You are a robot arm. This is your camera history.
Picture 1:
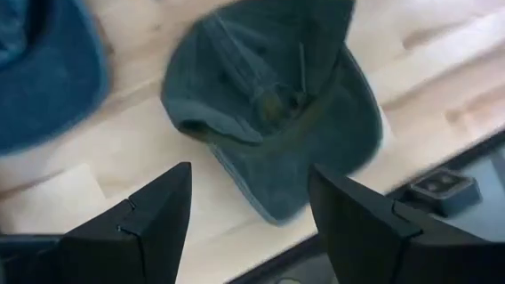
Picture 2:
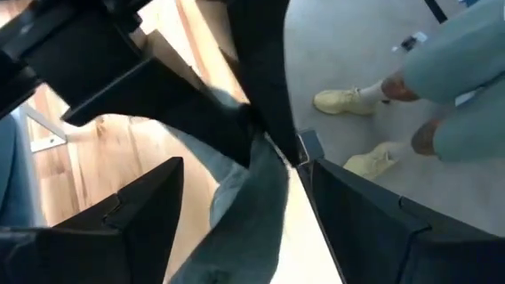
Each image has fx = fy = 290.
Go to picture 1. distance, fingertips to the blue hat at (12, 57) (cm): 27.1
